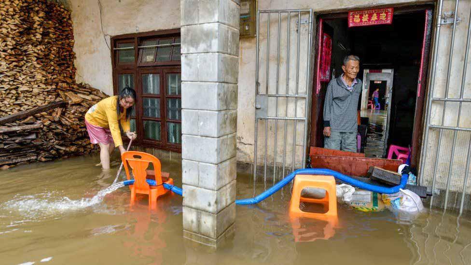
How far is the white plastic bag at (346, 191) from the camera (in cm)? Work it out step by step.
Endpoints: (335, 191), (355, 191)
True size ~ 27.2 cm
Size in pixels = 355 - 335 = 20 px
Focal length ~ 290 px
Distance from the camera = focal length * true size / size in pixels = 290 * 27.2 / 20 = 394.4 cm
